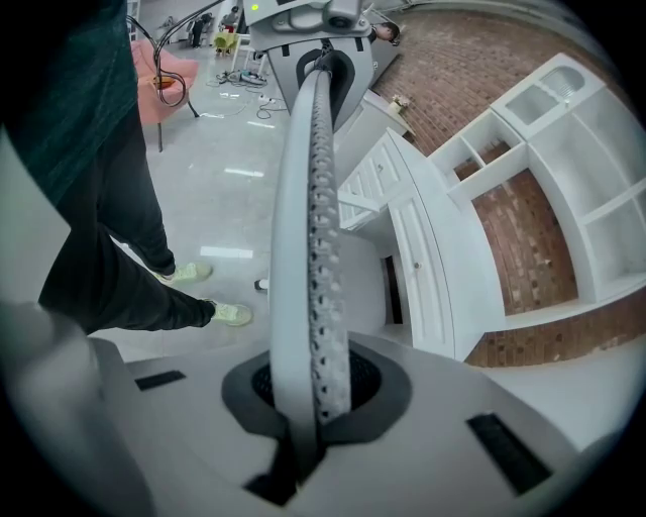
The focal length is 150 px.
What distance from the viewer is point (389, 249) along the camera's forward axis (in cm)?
114.1

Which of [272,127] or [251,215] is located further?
[272,127]

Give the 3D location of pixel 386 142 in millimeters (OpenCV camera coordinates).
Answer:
(306, -553, 624)

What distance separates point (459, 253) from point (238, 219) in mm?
1166

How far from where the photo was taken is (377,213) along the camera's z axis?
26.41 inches

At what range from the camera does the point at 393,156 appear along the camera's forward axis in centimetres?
58.6

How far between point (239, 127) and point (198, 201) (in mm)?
945

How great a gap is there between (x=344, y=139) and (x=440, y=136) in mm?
833

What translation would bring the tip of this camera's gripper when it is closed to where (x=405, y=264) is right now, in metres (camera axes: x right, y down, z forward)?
(0.299, -0.015, 0.401)

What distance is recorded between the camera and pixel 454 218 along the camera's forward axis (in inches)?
22.42

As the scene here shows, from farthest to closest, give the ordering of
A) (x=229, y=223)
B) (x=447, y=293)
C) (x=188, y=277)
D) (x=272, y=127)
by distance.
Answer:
(x=272, y=127) > (x=229, y=223) > (x=188, y=277) > (x=447, y=293)

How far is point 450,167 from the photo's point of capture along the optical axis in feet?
2.472

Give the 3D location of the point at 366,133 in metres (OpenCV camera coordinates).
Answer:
(0.371, -1.055, 1.099)

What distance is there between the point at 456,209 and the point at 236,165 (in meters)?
1.506

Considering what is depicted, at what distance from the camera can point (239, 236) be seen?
2.793ft

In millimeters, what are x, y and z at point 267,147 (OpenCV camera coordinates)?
(-516, -961, 1162)

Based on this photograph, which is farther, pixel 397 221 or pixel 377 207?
pixel 377 207

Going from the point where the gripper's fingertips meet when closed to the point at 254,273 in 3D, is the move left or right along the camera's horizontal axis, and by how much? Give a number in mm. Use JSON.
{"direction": "left", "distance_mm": 403}

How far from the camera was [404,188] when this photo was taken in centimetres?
53.2

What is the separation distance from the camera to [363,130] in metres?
1.074

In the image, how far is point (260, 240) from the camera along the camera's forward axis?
90.3cm

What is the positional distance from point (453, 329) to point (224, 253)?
42.25 inches

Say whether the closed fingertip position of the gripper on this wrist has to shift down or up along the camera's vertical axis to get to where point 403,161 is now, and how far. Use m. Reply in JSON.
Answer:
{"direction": "up", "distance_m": 0.441}

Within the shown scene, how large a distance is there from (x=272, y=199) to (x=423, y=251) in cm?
99.1

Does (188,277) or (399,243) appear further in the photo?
(188,277)

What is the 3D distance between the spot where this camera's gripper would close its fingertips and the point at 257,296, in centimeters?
81.8

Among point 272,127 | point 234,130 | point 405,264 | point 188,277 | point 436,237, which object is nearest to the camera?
point 436,237
